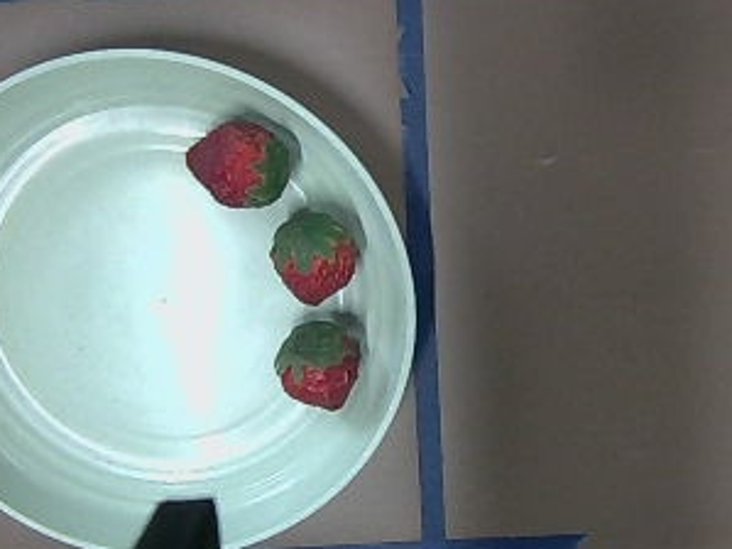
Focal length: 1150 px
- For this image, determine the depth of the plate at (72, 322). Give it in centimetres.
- Approximately 46.0 cm
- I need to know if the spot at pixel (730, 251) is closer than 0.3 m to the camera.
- Nope
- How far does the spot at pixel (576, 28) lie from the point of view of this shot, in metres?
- Approximately 0.420 m
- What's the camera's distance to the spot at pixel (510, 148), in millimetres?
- Approximately 435 mm
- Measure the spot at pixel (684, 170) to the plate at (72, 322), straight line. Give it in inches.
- Approximately 9.6 in
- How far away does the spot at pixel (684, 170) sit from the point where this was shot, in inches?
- Approximately 17.0 in
